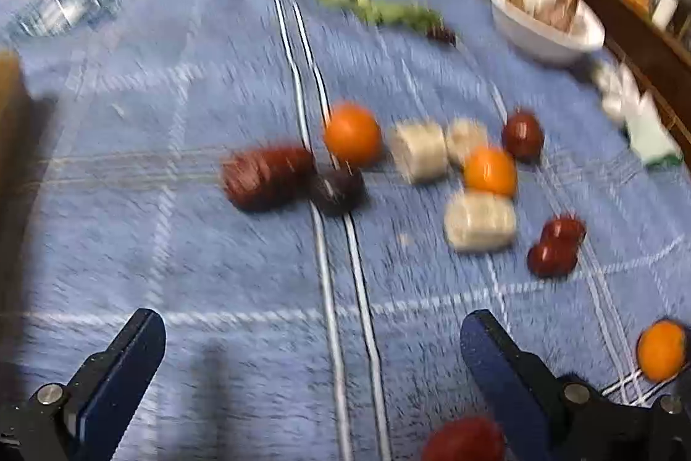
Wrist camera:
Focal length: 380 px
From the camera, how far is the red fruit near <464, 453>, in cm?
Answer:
Approximately 10.0 cm.
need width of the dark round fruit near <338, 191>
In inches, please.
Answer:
Around 1.1 in across.
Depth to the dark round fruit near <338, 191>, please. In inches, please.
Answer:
Approximately 6.9 in.
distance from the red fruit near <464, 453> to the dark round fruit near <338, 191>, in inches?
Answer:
The distance is about 4.9 in.
